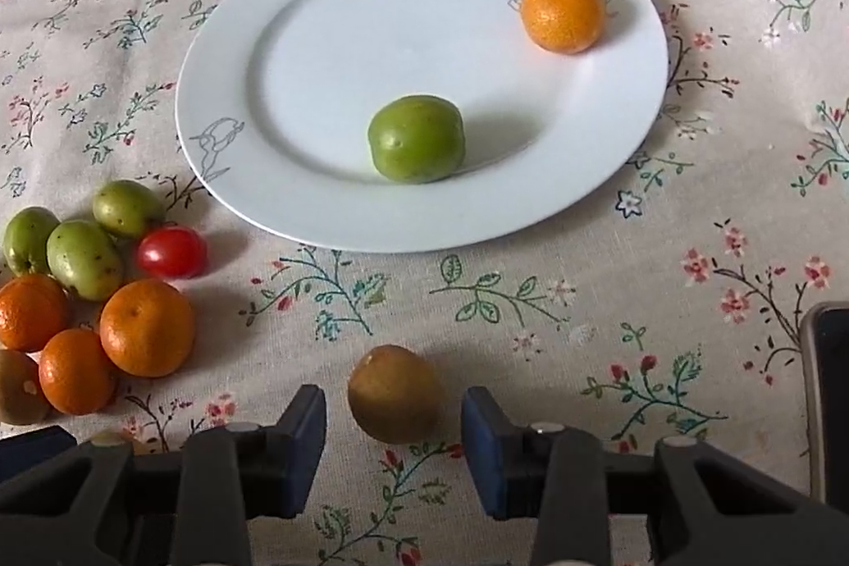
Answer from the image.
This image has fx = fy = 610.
Compared to the green fruit at (418,140), is the white plate at (386,6) down or up on screen? up
Reply with right or left: which side of the green fruit at (418,140) is the cherry tomato at (172,251) on in the image? left
Tell me whether the cherry tomato at (172,251) needs to go down or up in the image to reach the green fruit at (418,140). up
